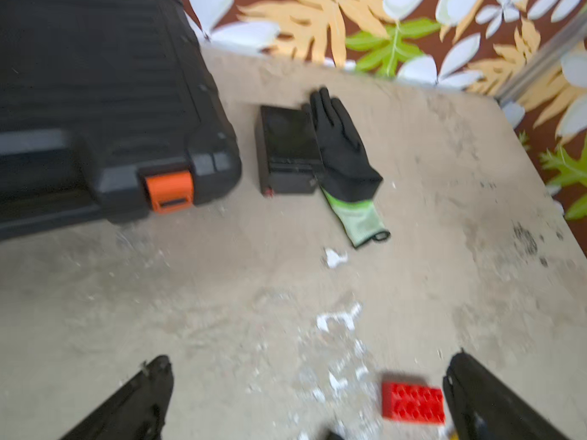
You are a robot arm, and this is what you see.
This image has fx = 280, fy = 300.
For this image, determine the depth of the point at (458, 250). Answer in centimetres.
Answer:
41.9 cm
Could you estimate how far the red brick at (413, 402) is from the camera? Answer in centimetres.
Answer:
29.0 cm
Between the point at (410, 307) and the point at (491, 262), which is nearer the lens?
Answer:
the point at (410, 307)
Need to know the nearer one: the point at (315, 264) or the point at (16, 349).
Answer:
the point at (16, 349)
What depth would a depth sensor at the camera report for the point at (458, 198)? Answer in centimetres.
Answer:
46.7 cm
